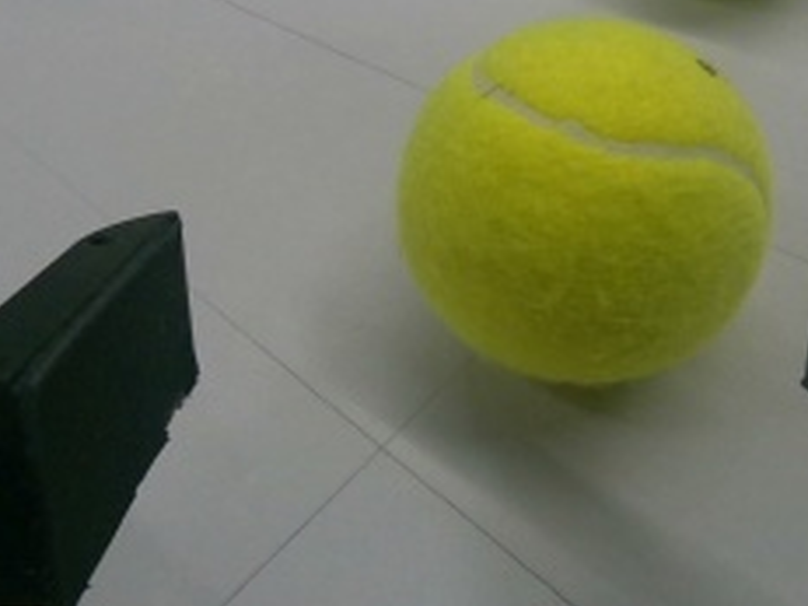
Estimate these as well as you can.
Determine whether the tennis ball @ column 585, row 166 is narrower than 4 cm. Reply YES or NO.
NO.
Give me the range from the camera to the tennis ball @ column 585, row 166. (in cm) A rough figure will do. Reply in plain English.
11 cm.
